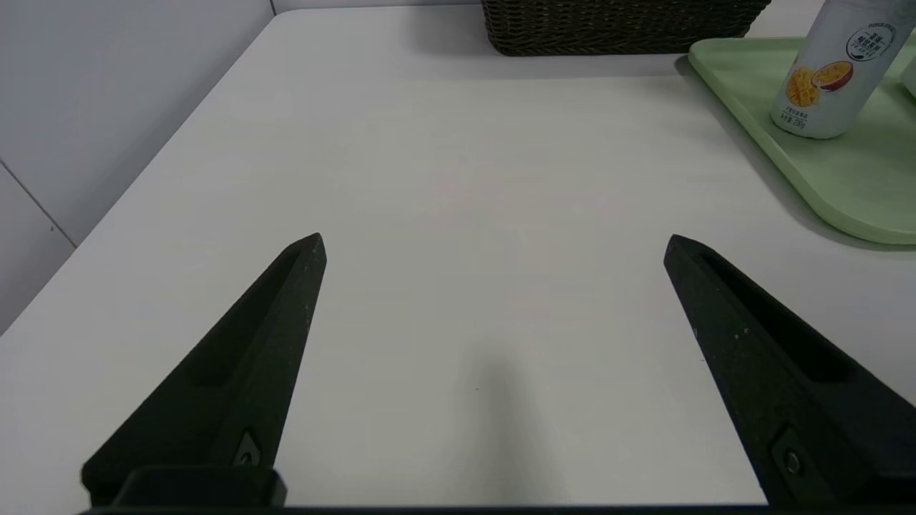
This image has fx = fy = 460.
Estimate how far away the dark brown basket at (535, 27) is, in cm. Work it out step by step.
Physical size ≈ 23.8 cm
Edge pixels: (486, 27), (748, 27)
Apparent size = 748 - 486 = 262 px
Distance from the camera = focal length · physical size / apparent size = 460 · 23.8 / 262 = 41.8 cm
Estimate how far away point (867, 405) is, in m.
0.070
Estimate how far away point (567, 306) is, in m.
0.221
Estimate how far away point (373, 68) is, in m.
0.425
